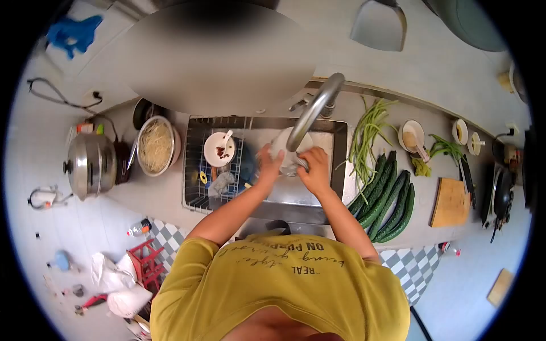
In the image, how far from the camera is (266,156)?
505 millimetres

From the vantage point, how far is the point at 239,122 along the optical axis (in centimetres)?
59.5

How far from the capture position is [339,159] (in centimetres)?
71.7

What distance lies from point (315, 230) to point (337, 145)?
14.75 inches

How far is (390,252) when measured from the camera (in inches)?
48.31

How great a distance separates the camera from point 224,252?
0.907ft

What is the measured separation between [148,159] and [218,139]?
12.27 inches

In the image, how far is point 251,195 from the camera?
0.448 metres

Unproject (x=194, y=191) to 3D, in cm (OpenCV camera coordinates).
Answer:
(-35.1, 9.5, 75.5)

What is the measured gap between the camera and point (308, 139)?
54.2 centimetres

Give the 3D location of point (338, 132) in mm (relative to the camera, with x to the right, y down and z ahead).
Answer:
(297, -168, 718)

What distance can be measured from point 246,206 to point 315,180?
18.3 centimetres

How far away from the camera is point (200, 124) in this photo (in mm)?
636

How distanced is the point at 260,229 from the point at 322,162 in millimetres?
341

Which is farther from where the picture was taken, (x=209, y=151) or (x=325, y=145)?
(x=325, y=145)

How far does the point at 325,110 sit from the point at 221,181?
476mm

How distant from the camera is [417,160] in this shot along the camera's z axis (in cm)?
46.7

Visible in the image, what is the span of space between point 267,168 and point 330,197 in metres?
0.189

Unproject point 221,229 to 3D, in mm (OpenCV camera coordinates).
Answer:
(-114, 135, 378)
